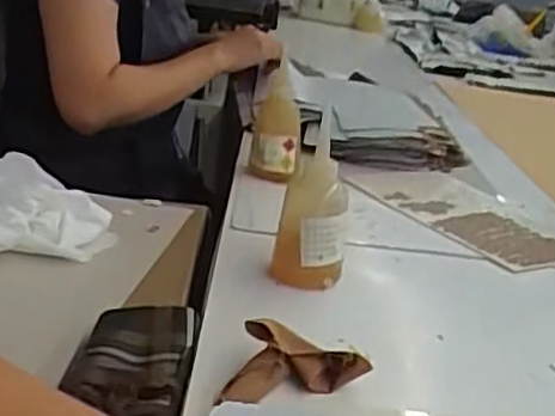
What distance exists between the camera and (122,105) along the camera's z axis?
108.1cm

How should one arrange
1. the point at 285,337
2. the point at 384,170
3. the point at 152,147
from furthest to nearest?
the point at 152,147
the point at 384,170
the point at 285,337

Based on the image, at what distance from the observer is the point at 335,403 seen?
1.715 ft

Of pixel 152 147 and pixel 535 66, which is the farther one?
pixel 535 66

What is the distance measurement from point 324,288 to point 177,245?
17.8 cm

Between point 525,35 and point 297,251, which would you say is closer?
point 297,251

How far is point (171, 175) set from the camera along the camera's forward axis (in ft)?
4.23

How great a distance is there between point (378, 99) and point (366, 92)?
0.03 metres

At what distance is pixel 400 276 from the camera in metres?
0.71

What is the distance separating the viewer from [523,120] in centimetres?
159.6

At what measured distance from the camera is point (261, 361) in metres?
0.53

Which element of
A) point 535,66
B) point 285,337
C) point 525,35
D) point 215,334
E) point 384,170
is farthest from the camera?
point 525,35

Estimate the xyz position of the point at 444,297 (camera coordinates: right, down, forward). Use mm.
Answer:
(151, 81, 682)

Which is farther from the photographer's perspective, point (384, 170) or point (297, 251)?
point (384, 170)

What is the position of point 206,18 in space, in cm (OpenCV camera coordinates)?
(-15.0, -40.0, 161.6)

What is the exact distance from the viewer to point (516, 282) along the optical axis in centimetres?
73.6

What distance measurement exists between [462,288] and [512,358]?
10.5 centimetres

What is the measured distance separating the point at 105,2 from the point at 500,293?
1.838 feet

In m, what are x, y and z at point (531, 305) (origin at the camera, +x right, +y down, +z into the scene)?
(0.234, 0.090, 0.691)

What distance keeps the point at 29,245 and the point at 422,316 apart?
1.181 ft

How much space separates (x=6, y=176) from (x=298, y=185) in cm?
26.0

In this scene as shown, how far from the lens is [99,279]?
2.384 ft

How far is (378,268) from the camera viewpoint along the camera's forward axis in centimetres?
72.9
